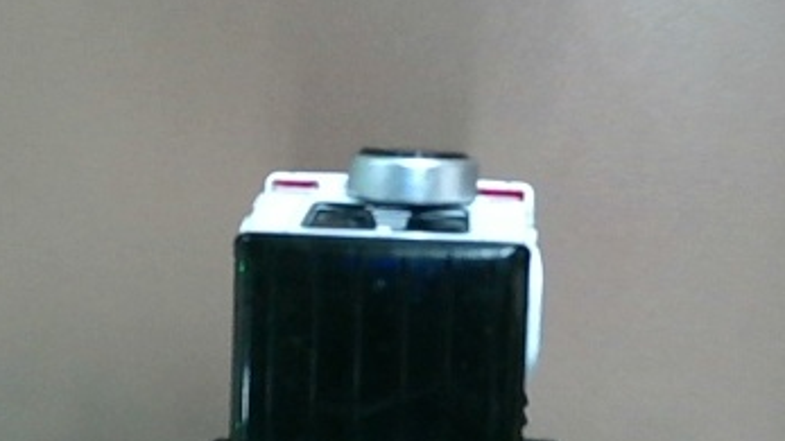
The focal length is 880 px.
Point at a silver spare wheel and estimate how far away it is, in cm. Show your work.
Position in the image: (415, 175)
Edges: (349, 176), (475, 183)
Apparent size = √((475 - 349)² + (183 - 176)²) = 126 px
Physical size ≈ 1.9 cm
Distance = focal length · physical size / apparent size = 880 · 1.9 / 126 = 13.3 cm
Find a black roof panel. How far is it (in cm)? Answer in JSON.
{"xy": [381, 383], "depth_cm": 12.0}
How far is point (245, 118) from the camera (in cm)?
25.0
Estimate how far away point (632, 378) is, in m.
0.246
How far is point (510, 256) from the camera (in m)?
0.120
